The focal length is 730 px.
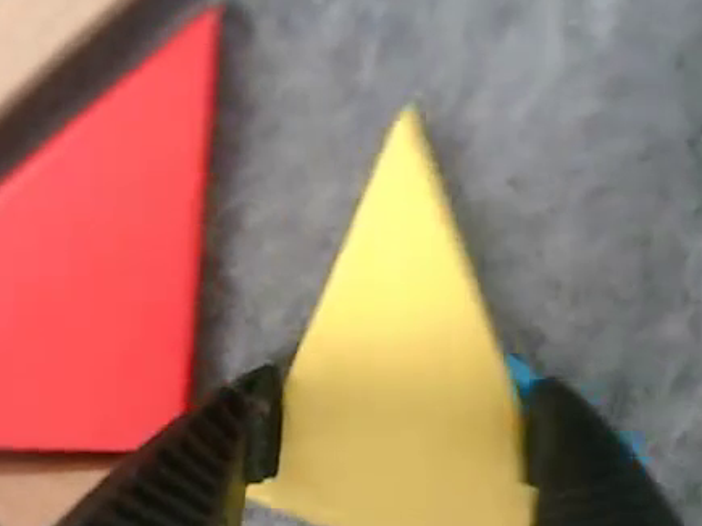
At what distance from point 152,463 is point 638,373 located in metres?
0.087

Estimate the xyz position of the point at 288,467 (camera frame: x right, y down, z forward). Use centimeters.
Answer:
(-1.0, 3.4, 12.2)

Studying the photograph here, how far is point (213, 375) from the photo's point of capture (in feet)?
0.404

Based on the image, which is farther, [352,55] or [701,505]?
[701,505]

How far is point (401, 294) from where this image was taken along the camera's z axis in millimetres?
113

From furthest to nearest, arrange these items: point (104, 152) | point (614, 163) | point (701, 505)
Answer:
point (701, 505), point (614, 163), point (104, 152)

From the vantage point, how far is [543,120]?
11.7 centimetres

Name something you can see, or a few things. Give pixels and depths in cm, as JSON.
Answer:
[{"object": "tray", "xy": [25, 18], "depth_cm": 9.4}, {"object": "red triangle", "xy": [75, 308], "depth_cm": 10.8}, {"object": "counter", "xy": [672, 81], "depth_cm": 11.7}, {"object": "yellow triangle", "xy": [397, 308], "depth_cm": 11.4}]

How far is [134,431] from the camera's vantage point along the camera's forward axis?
11.6cm

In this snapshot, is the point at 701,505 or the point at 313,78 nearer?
the point at 313,78

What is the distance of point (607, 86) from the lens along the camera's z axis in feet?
0.381

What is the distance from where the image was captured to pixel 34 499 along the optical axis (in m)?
0.118

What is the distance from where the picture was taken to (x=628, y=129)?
0.119 metres

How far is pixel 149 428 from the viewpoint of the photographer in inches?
4.57

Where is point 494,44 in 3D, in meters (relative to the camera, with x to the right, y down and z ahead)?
(0.022, -0.033, 0.111)

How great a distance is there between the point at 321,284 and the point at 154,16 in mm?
48
